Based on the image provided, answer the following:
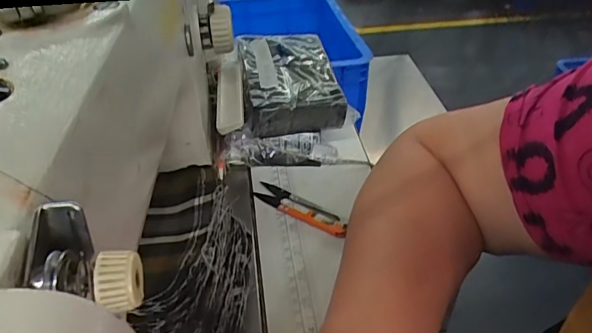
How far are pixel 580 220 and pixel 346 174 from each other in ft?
0.747

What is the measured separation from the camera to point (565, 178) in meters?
0.281

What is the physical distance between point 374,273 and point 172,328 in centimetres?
12.5

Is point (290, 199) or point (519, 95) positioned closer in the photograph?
point (519, 95)

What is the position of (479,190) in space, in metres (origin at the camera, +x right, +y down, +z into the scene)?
(0.131, 0.017, 0.343)

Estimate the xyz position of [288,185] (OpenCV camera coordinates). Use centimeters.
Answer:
(-0.8, 1.9, 45.8)

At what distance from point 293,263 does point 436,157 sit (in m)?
0.140

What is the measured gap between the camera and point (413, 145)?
393mm

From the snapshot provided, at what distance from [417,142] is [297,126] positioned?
0.396 ft

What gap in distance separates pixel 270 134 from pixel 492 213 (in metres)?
0.215

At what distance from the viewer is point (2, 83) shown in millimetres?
170

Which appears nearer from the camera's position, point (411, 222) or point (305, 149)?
point (411, 222)

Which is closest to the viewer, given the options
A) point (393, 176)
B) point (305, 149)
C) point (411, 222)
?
point (411, 222)

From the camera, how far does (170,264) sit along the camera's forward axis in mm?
299

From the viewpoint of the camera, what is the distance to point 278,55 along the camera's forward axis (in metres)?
0.511

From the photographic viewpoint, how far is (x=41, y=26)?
20.5 cm

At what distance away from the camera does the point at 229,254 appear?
0.334m

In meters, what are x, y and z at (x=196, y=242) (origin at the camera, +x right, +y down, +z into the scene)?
(-0.065, 0.049, 0.309)

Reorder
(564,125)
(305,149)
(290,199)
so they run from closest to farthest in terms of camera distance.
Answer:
(564,125) → (290,199) → (305,149)

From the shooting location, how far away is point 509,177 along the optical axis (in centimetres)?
31.7

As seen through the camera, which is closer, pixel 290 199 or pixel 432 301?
pixel 432 301

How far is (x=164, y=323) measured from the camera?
276mm

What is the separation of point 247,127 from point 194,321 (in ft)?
0.680
